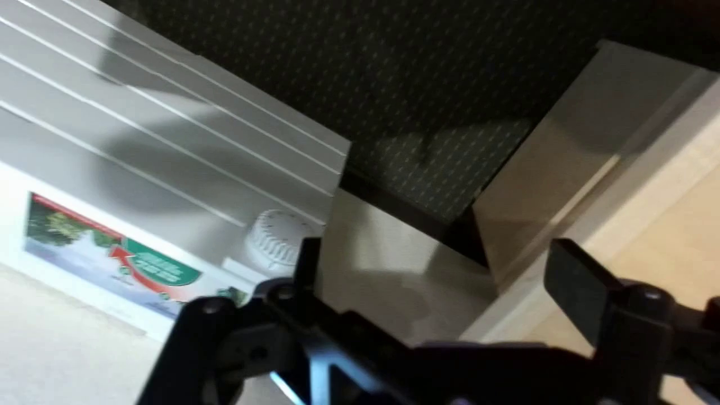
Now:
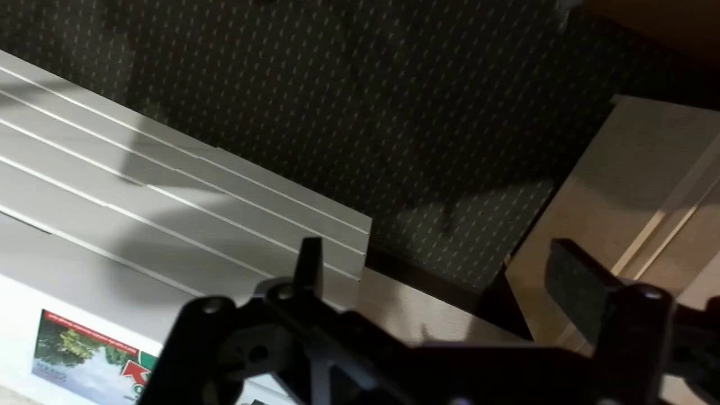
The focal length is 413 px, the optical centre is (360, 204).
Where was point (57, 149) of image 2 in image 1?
[32, 38]
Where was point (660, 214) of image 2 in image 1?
[616, 157]
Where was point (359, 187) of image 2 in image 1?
[341, 111]
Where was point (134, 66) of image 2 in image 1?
out of view
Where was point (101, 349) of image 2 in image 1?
[88, 232]
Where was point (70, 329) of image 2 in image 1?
[57, 212]
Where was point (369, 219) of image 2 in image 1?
[348, 142]
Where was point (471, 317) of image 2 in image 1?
[437, 243]
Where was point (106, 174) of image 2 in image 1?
[83, 69]
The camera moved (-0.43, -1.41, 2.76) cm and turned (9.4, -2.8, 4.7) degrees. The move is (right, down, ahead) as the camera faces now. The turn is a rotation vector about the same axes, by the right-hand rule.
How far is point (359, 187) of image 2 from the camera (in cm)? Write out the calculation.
In image 1: (341, 111)
Lens distortion: small
Without the rotation = (341, 111) rotated by (-9.4, 2.8, -4.7) degrees = (357, 181)
Parallax in y = 181 − 187 = -6 px, too small to triangulate
Estimated depth ≈ 91.2 cm
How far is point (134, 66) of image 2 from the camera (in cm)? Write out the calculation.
In image 1: out of view, so can't triangulate
Estimated depth ≈ 88.6 cm
